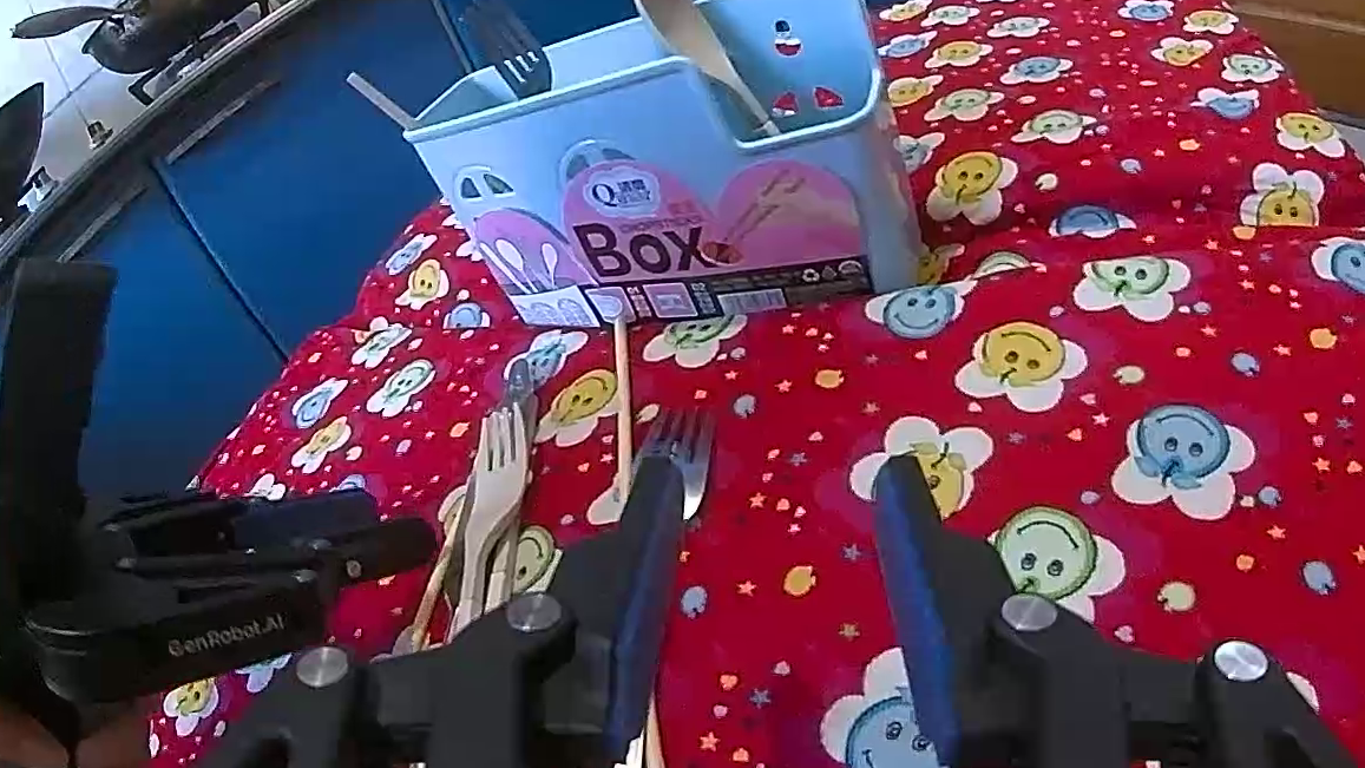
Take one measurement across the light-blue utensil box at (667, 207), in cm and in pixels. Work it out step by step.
True span: about 12.5 cm
Opposite edges: (625, 22), (693, 316)
Apparent span = sqrt((693 - 625)^2 + (316 - 22)^2) = 302 px
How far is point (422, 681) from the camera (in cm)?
6.9
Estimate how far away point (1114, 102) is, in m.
0.31
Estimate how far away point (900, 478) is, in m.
0.11
